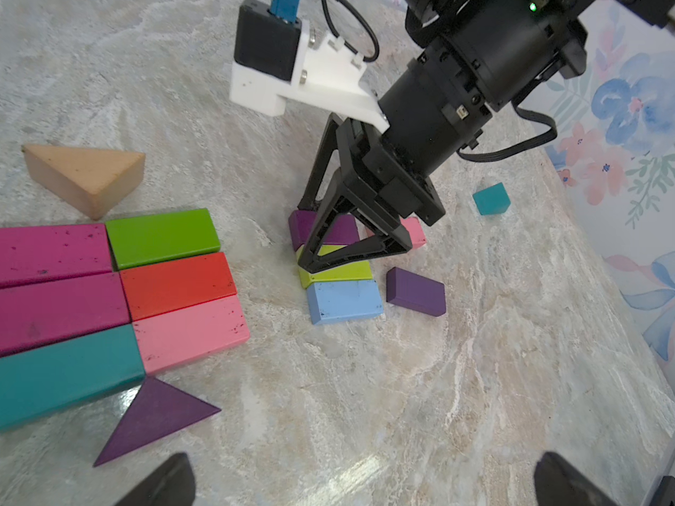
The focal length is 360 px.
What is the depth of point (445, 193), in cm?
43.7
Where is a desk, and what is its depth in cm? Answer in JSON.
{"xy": [360, 408], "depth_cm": 27.1}
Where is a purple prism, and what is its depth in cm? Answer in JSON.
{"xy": [153, 419], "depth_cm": 17.6}
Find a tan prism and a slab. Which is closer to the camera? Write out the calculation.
Tan prism: pixel (85, 176), depth ≈ 20.1 cm
Slab: pixel (46, 315), depth ≈ 18.1 cm
Comparison: 18.1 < 20.1
Closer to the camera: slab
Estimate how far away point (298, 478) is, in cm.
22.9
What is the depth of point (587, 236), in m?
0.623
